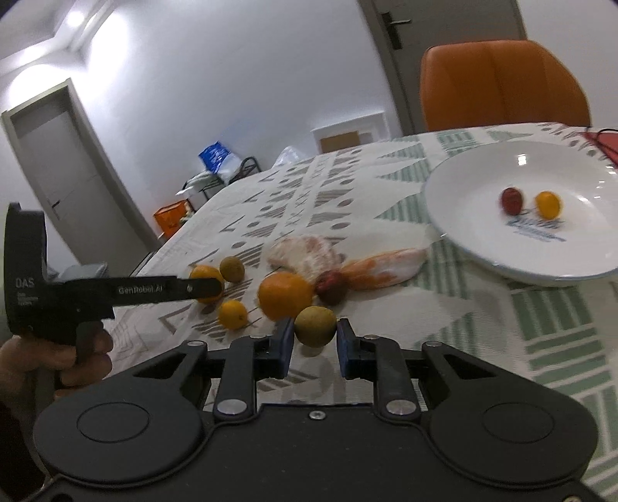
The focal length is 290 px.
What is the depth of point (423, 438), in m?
0.046
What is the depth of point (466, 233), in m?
0.206
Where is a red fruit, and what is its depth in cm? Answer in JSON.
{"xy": [511, 199], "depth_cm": 20.2}
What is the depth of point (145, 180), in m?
2.297
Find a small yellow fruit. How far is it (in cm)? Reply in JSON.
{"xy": [232, 316], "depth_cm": 22.6}
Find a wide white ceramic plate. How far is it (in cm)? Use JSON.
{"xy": [477, 229], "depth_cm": 21.3}
